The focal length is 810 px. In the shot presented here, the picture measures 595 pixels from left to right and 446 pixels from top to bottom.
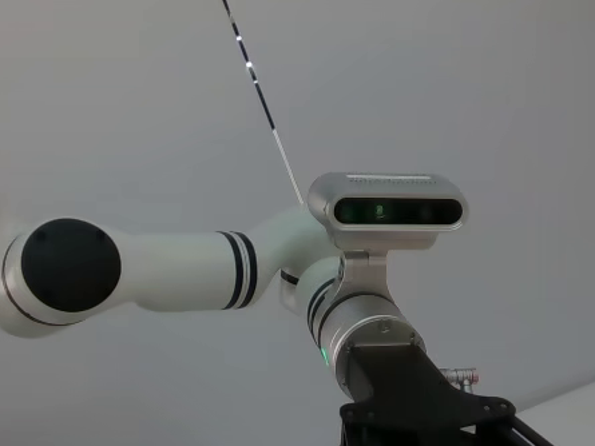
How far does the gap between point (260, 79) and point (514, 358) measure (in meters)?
0.435

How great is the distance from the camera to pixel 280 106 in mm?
916

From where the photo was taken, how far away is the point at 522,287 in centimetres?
93.6

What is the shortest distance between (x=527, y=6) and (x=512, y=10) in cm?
1.7

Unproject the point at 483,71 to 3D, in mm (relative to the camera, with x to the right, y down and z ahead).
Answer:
(210, -172, 923)

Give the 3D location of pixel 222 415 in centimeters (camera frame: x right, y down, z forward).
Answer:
(-8.5, 21.9, 91.1)

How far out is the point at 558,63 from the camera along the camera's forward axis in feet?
3.030

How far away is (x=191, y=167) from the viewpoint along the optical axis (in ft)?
2.959

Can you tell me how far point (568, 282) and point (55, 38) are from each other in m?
0.633

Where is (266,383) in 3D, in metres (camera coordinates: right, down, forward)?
(-0.035, 0.183, 0.914)

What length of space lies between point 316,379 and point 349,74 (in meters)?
0.350

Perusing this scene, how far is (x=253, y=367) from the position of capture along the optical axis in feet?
2.995

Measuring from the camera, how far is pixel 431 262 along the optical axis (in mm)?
932

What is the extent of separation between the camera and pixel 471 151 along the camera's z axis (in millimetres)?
927

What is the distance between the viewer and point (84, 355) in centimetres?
89.6

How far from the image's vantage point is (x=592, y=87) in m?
0.925

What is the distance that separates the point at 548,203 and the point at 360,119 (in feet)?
0.784

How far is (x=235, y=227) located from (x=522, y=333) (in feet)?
1.164
